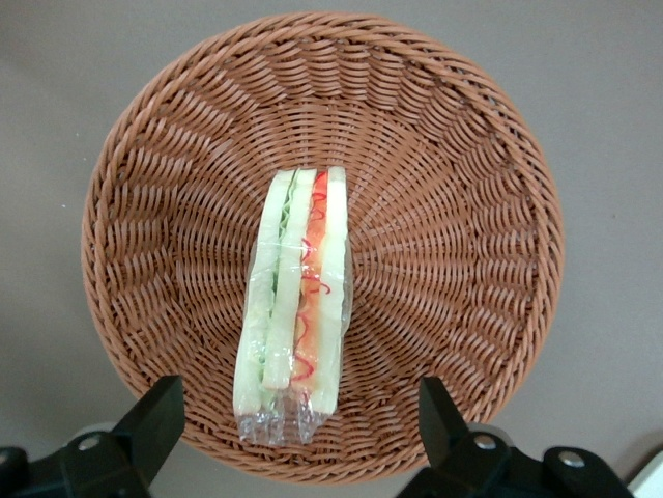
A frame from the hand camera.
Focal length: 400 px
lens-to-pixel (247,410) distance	17.8 cm
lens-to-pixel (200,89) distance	23.7 cm
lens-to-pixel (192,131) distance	25.7 cm
